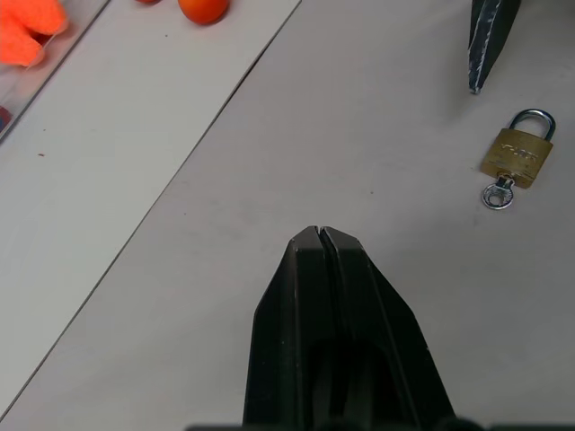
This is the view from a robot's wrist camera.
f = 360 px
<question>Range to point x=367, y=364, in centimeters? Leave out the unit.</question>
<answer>6.1</answer>
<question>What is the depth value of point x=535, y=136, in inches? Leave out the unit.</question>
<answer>6.3</answer>
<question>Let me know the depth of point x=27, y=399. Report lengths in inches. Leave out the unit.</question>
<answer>8.6</answer>
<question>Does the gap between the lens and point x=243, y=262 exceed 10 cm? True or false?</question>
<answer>True.</answer>
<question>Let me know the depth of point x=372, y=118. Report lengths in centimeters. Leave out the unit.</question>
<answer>20.0</answer>
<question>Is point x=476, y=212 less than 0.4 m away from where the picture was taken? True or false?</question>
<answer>True.</answer>
